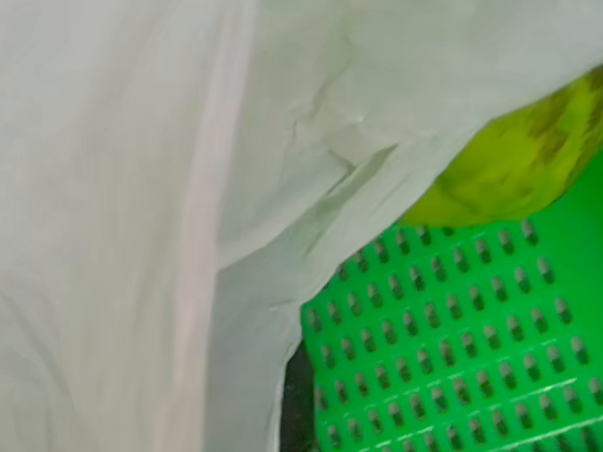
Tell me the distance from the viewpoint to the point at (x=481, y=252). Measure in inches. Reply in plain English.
Looks like 8.4 inches.
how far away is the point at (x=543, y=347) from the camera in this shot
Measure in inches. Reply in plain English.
Looks like 8.1 inches.
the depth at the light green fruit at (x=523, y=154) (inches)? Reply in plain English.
Roughly 6.4 inches.
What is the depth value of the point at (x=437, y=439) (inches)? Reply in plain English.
Roughly 7.9 inches.
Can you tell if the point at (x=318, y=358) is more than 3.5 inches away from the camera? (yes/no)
yes
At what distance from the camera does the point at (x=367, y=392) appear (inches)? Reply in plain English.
8.1 inches or so.
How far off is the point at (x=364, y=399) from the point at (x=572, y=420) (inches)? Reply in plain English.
approx 2.3 inches
